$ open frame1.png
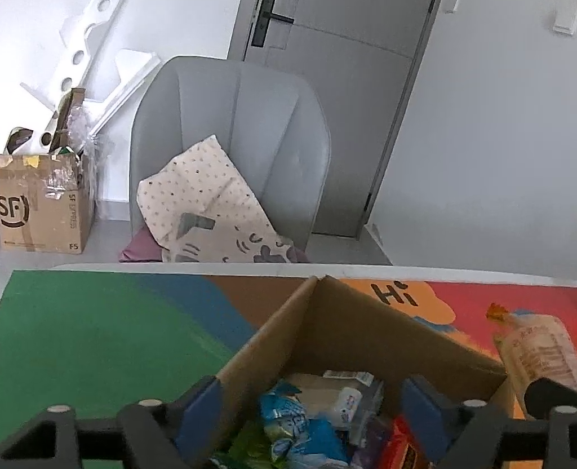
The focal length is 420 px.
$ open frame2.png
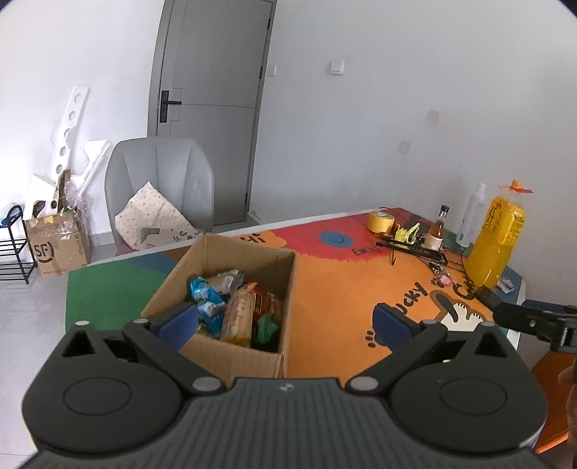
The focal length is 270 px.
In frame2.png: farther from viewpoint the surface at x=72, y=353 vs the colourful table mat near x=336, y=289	The colourful table mat near x=336, y=289.
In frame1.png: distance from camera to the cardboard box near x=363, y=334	0.29 metres.
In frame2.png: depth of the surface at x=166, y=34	1.30 metres.
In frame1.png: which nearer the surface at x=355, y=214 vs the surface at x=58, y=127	The surface at x=58, y=127.
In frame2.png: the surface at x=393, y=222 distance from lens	0.78 metres.
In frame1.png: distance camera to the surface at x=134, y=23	1.50 metres.
